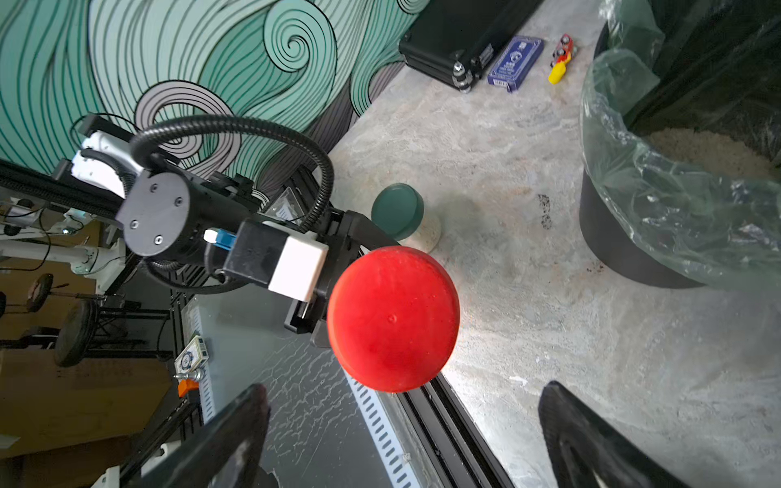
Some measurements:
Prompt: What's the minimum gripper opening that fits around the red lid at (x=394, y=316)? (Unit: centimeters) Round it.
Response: Roughly 6 centimeters.

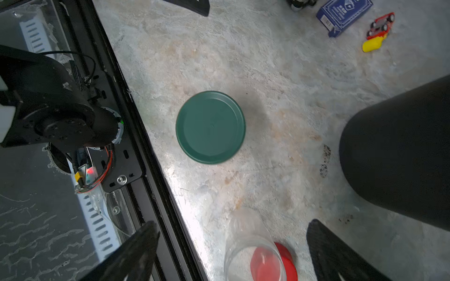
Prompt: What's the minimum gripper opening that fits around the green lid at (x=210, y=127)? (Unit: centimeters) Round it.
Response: Roughly 8 centimeters.

